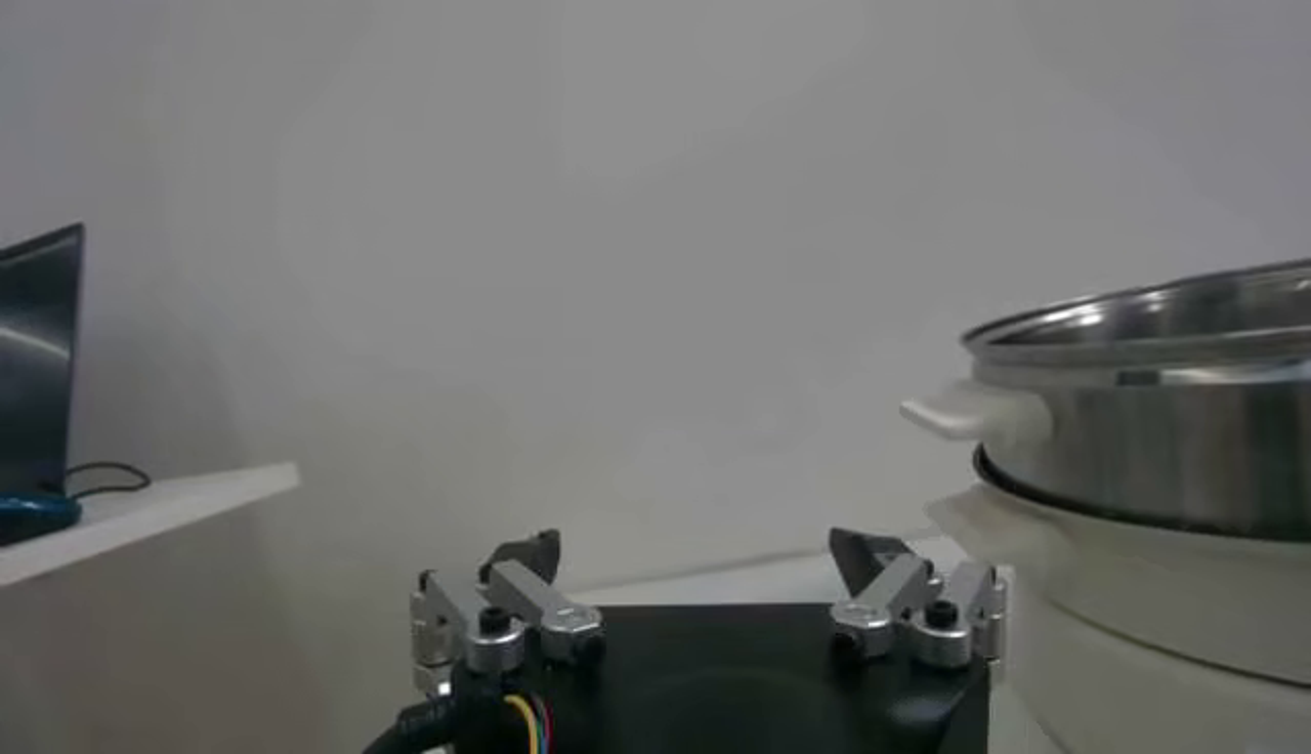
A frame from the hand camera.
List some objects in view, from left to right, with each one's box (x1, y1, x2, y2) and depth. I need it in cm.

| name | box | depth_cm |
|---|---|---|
| black monitor | [0, 225, 84, 494] | 65.6 |
| blue computer mouse | [0, 494, 82, 545] | 39.0 |
| white steamer pot | [928, 484, 1311, 684] | 24.3 |
| white steamer pot | [1006, 584, 1311, 754] | 30.4 |

